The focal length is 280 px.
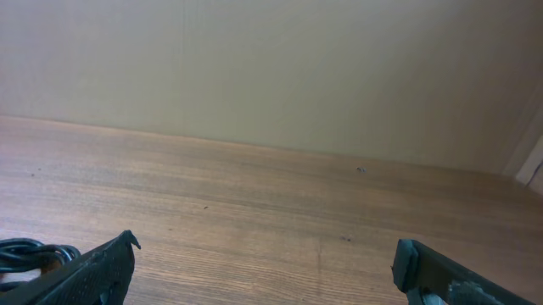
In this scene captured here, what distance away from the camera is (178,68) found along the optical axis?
1.922 ft

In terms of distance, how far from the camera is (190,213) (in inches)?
15.69

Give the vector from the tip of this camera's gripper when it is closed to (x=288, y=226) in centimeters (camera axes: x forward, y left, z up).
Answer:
(30.0, -2.9, -7.2)

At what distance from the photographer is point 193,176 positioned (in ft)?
1.614

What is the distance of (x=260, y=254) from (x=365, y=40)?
448 millimetres

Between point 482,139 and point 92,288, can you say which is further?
point 482,139

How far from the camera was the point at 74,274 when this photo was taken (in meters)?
0.067

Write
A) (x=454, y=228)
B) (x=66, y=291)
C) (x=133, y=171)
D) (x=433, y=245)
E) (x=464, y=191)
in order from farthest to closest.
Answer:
(x=464, y=191), (x=133, y=171), (x=454, y=228), (x=433, y=245), (x=66, y=291)

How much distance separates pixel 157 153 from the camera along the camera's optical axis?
1.822ft

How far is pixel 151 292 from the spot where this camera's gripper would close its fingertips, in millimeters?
245

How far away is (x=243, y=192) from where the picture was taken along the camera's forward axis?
0.460m

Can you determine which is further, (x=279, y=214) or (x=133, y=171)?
(x=133, y=171)

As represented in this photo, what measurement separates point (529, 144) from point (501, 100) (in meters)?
0.132

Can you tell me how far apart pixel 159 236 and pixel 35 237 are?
145mm

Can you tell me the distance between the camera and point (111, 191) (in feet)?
1.398

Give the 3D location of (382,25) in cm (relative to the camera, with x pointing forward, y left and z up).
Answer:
(52.7, -21.9, 24.4)

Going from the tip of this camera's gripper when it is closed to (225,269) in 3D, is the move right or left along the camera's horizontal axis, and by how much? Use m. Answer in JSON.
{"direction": "left", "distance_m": 0.049}

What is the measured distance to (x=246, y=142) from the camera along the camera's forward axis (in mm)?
647

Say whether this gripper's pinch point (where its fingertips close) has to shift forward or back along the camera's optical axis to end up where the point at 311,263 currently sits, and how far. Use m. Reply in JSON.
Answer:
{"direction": "forward", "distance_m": 0.240}

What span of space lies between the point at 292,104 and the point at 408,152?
290mm

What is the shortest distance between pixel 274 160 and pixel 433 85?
36.4cm

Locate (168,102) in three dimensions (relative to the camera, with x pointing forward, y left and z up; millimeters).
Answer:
(618, 226, 113)

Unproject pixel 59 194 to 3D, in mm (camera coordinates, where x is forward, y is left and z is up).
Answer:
(407, 312, -63)

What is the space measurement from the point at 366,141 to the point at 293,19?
308 mm

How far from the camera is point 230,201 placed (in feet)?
1.432

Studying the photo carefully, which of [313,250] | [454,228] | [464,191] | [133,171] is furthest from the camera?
[464,191]
